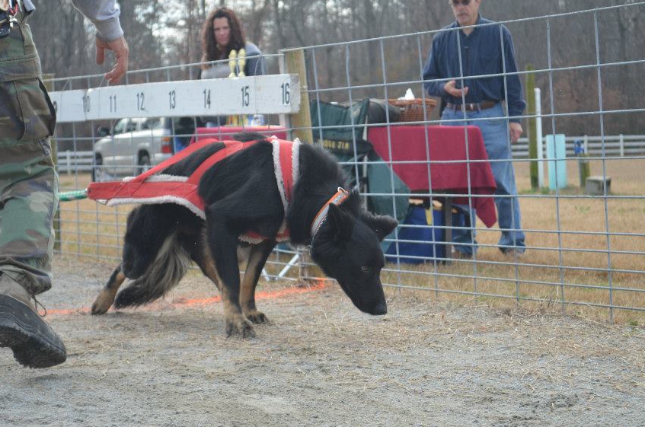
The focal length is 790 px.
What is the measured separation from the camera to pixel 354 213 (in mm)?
3744

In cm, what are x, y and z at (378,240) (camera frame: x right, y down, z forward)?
(27, 13, 376)

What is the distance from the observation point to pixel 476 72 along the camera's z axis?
5.84 metres

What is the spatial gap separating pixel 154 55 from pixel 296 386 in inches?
684

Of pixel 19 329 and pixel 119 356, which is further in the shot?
pixel 119 356

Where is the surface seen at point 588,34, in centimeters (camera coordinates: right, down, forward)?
(167, -113, 500)

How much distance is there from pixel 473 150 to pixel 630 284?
1423mm

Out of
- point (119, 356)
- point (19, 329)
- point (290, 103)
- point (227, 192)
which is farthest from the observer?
point (290, 103)

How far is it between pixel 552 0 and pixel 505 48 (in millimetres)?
2328

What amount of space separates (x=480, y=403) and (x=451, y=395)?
0.12 meters

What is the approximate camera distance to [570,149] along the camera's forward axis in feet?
32.9

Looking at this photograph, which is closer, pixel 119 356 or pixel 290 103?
pixel 119 356

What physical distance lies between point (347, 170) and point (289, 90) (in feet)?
2.56

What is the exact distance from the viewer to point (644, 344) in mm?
3391

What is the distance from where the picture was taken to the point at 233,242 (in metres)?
3.80

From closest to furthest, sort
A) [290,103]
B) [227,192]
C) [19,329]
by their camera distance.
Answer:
[19,329] → [227,192] → [290,103]

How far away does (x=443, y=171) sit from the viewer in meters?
5.66

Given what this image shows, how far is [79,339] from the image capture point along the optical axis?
3656 millimetres

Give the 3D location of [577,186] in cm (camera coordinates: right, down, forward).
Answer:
(390, -42, 1216)

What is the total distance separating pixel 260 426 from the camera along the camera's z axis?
92.3 inches

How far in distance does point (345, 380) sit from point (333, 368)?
0.64 ft

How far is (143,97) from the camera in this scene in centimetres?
592

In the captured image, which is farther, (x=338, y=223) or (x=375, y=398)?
(x=338, y=223)
